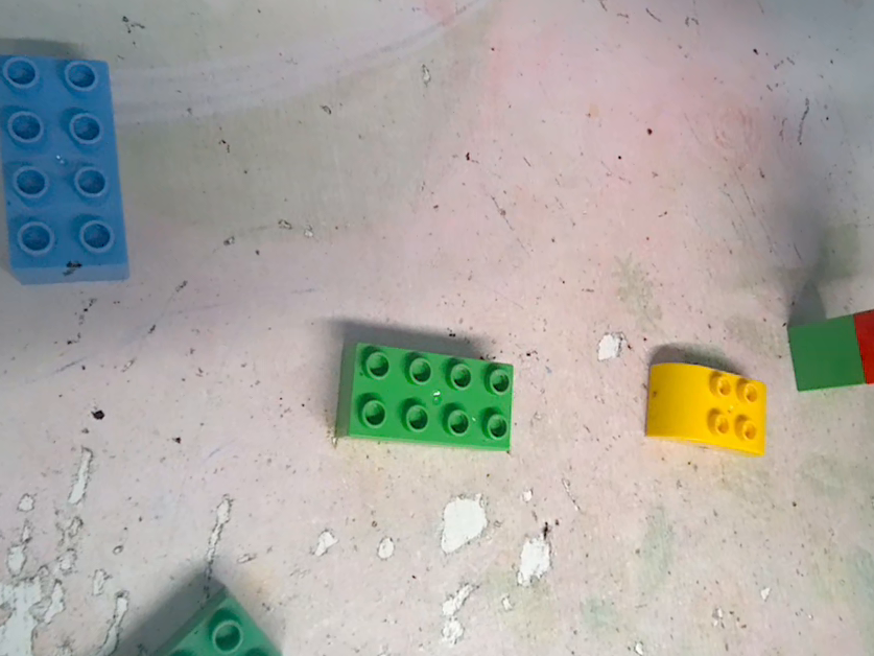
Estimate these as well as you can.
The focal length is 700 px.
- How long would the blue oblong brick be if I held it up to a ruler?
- 6.6 cm.
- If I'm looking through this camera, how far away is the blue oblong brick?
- 21.6 cm.
